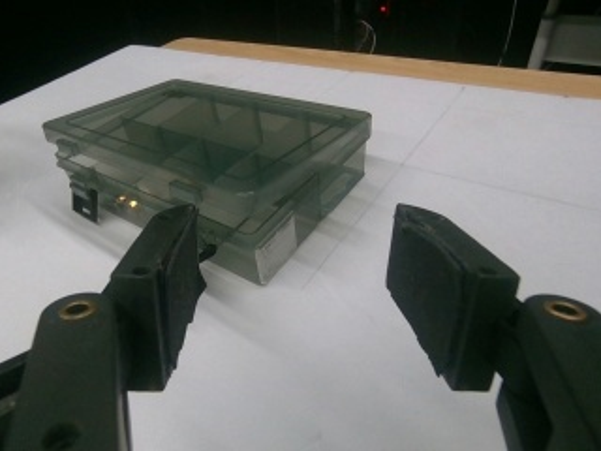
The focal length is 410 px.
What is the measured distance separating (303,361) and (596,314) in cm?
14.1

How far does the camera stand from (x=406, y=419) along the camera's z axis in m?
0.172

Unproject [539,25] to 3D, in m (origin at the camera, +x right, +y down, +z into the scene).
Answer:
(0.792, -0.667, 1.433)

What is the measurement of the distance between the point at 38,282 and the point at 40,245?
0.041 m

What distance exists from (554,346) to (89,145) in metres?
0.268

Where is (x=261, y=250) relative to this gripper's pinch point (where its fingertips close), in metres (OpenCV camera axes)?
(-0.019, 0.007, 0.102)

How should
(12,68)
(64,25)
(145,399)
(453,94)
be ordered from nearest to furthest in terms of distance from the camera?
(145,399), (453,94), (12,68), (64,25)

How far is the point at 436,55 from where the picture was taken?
162.4 cm

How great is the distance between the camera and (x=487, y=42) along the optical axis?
1.555 m

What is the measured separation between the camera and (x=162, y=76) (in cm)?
51.2

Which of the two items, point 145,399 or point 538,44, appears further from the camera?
point 538,44

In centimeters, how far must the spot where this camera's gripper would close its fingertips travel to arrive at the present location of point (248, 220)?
9.8

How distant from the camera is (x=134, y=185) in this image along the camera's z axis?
0.810 feet

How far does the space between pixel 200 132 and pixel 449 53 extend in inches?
60.27

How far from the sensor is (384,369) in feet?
0.620

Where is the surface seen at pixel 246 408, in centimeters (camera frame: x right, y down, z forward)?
(-2.4, 8.1, 17.9)

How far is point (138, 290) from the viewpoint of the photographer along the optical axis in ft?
0.225

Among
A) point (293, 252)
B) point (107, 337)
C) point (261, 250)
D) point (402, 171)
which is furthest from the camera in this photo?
point (402, 171)

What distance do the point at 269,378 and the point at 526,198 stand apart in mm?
197

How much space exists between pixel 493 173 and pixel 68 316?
0.289 m

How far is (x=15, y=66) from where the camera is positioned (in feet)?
2.711

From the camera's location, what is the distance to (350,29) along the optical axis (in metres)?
1.870

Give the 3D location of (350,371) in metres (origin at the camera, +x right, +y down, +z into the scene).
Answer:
(0.022, 0.067, 0.190)

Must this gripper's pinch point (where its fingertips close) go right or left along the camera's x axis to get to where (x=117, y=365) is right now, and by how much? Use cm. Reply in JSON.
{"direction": "left", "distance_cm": 2.4}

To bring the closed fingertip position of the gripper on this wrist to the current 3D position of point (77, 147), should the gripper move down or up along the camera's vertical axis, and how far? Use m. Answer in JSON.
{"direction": "up", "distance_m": 0.059}

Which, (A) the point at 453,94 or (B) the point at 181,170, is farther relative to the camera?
(A) the point at 453,94

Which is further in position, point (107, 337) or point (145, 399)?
point (145, 399)
